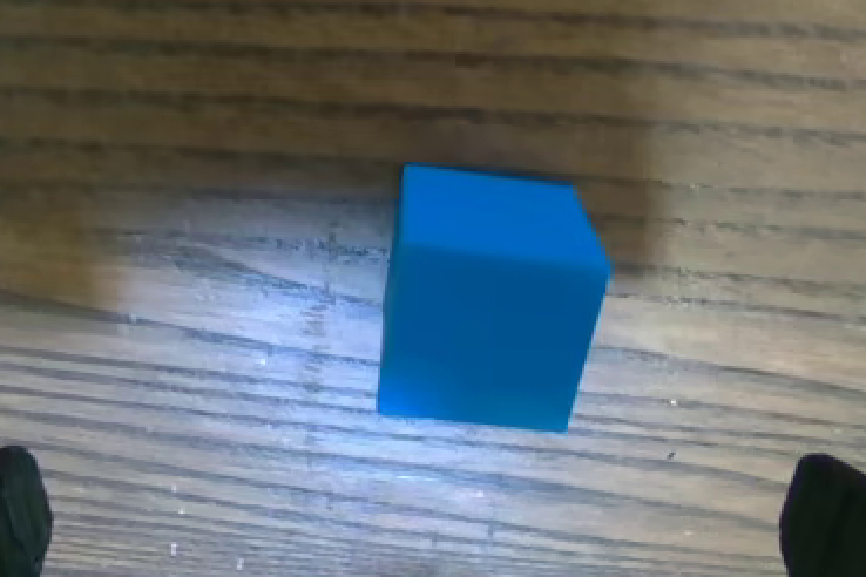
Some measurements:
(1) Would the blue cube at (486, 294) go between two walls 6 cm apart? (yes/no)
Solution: Yes
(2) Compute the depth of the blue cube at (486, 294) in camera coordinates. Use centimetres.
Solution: 9.5 cm
